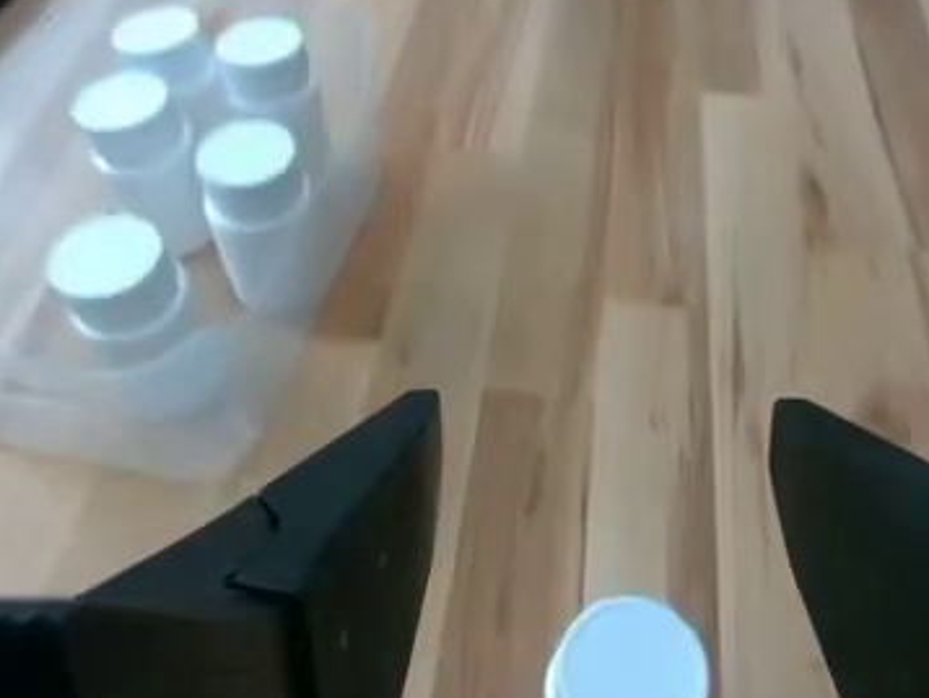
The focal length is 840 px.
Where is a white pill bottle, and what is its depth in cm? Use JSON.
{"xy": [626, 681], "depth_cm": 19.9}
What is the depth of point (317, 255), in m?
0.353
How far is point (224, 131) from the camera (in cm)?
31.5
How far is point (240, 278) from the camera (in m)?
0.334
